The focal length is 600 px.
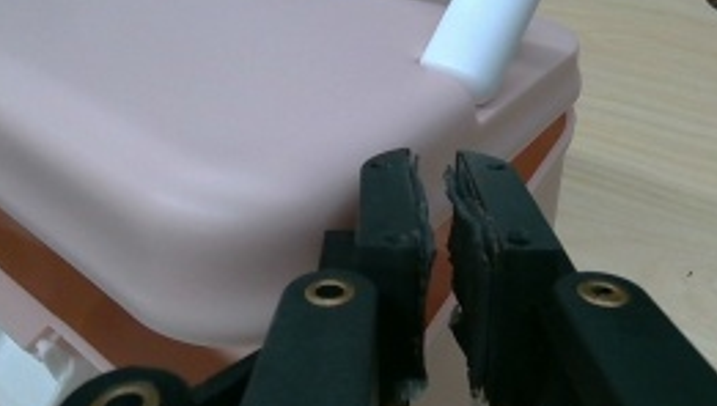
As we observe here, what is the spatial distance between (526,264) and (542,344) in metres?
0.011

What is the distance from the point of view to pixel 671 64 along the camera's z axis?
38.5cm

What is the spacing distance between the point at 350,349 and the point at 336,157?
4.9cm

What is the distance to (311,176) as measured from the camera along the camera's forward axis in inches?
3.92

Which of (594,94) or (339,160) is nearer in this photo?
(339,160)

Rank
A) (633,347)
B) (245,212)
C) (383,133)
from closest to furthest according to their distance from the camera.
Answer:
(633,347) < (245,212) < (383,133)

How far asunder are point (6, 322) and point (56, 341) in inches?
0.69

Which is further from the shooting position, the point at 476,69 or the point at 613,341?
the point at 476,69

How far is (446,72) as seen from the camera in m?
0.145

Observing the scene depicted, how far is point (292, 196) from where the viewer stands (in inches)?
3.78

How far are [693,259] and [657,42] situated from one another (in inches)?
7.25

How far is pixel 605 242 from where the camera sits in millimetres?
305

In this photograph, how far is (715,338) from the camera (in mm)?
263

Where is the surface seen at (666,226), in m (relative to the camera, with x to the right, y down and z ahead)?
(0.160, 0.012, 0.305)

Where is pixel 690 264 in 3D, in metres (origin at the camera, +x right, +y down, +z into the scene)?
(0.163, 0.030, 0.288)

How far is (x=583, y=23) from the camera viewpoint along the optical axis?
1.410 feet

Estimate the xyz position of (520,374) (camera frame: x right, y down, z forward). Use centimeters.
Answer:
(2.1, 2.3, 8.0)

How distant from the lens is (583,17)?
1.421 feet

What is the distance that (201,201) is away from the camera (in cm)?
9.5

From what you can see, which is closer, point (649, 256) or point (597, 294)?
point (597, 294)

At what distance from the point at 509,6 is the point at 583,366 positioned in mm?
108

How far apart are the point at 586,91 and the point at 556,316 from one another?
346mm

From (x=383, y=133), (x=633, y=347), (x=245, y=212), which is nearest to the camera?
(x=633, y=347)
